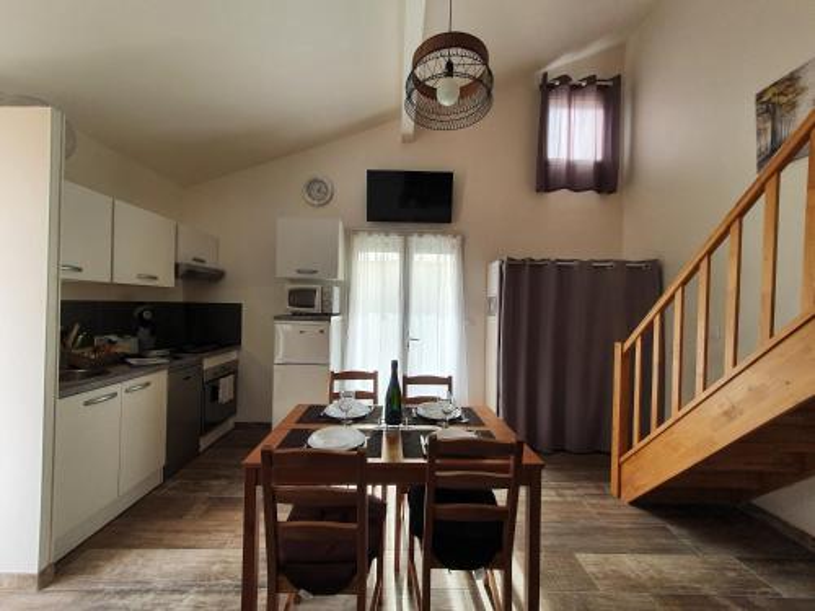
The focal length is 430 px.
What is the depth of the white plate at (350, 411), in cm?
218.2
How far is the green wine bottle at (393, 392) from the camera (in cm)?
209.8
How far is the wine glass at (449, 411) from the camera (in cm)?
218.8
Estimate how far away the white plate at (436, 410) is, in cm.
221.9
